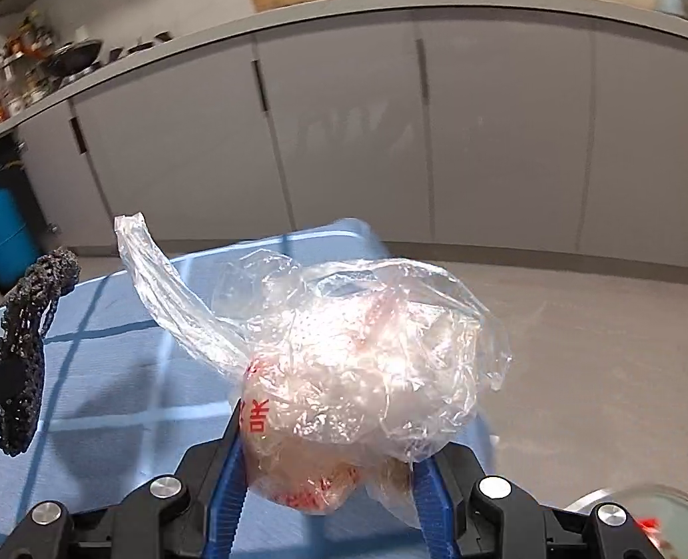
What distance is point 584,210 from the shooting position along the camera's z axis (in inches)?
38.39

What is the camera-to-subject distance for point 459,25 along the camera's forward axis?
80.6 centimetres

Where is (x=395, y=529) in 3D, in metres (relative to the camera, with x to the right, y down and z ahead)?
(0.026, 0.121, 0.173)

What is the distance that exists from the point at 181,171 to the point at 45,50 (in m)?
1.46

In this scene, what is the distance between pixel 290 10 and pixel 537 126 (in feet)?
2.21

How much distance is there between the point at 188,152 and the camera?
3.993 feet

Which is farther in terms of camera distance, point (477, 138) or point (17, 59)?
point (17, 59)

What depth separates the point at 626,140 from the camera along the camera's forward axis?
82.3 cm

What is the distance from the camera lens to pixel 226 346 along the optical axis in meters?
0.10

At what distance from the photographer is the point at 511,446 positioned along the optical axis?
71.7 centimetres

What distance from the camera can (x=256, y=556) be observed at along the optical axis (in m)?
0.17

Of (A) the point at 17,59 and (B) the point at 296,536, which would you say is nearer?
(B) the point at 296,536

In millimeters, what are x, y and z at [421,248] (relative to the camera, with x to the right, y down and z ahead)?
(229, -94, 1211)

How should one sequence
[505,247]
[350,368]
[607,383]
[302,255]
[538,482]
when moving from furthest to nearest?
[505,247]
[607,383]
[538,482]
[302,255]
[350,368]

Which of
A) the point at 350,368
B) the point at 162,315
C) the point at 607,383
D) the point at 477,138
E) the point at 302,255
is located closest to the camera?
the point at 350,368

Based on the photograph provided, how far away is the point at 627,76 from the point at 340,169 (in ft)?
2.69

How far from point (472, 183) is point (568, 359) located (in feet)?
1.68

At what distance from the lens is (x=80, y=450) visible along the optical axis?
0.23 meters

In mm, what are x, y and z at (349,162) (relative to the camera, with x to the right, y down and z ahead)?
(16, -322, 1107)

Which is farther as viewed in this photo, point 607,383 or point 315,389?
point 607,383

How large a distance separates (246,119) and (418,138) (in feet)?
1.60

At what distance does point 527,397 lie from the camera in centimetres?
80.4

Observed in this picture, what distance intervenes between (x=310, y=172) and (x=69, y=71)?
1264 millimetres
